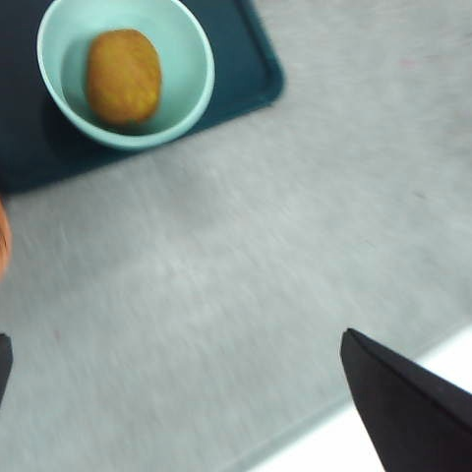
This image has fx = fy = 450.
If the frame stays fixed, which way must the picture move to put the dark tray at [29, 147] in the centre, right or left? Right
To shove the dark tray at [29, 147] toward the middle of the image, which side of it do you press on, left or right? Left
